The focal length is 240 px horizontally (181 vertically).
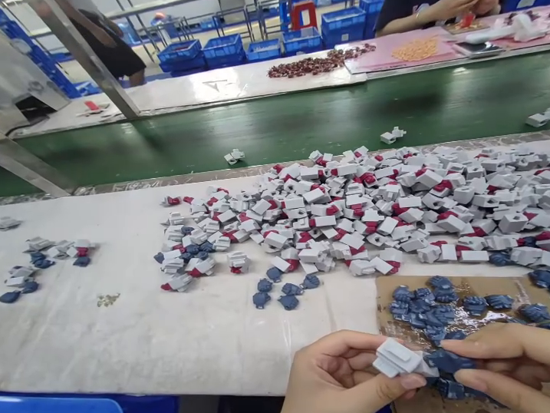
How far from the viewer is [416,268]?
26.5 centimetres

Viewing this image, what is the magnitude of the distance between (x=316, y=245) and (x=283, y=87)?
2.254 feet

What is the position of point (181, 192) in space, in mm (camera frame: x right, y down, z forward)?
(-172, -31, 462)

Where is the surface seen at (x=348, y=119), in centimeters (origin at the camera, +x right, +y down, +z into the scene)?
(21.4, -32.6, 77.3)

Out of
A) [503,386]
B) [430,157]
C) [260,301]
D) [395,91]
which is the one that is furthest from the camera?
[395,91]

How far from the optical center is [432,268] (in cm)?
26.3

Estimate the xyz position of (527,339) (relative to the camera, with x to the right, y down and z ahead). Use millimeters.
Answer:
(123, 85, 103)

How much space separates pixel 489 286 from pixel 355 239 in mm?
150

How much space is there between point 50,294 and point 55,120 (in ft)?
3.234

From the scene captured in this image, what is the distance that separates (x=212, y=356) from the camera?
0.222 m

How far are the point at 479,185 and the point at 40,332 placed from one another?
592 mm

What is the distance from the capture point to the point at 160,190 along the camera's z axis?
0.486 m

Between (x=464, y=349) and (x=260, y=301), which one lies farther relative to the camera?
(x=260, y=301)

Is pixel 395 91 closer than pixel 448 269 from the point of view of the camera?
No

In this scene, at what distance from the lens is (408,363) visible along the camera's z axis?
0.120 metres

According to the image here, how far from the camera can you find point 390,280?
25.7 centimetres

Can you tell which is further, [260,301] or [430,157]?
[430,157]

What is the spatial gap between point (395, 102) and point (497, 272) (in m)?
0.716

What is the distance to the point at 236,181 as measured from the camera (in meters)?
0.454

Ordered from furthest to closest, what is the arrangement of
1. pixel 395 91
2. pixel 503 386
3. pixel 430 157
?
pixel 395 91 → pixel 430 157 → pixel 503 386

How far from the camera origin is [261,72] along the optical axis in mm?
921

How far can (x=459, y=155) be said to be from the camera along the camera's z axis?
346mm

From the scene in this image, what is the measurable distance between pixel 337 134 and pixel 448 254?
2.091ft
